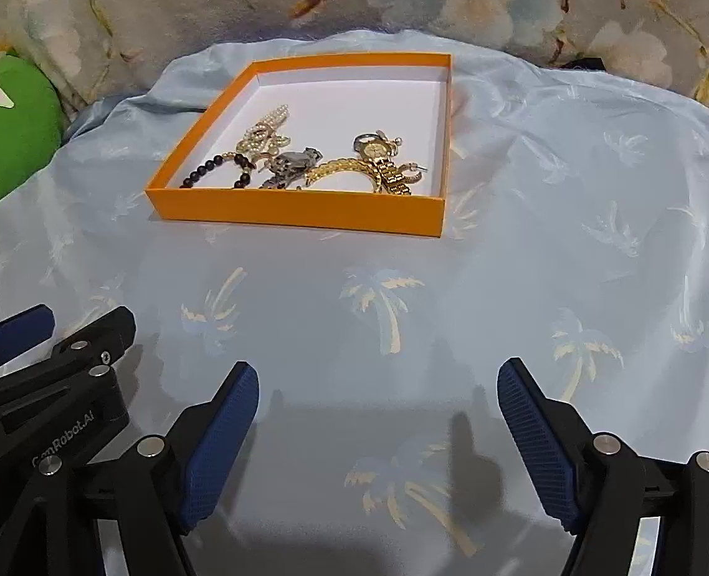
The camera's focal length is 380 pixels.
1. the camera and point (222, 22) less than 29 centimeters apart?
no
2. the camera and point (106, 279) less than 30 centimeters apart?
yes
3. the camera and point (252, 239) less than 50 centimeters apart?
yes
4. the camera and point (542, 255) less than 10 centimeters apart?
no
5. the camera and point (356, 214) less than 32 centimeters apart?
yes
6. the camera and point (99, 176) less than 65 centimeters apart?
yes
